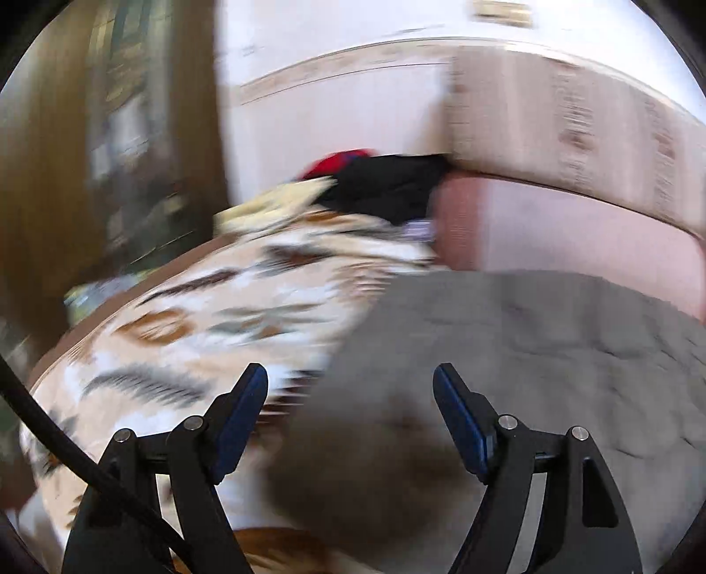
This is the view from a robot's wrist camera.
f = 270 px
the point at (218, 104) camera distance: 0.787 m
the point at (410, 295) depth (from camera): 0.254 m
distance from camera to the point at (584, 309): 0.180 m
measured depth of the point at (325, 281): 0.452 m
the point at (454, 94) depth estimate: 0.408 m
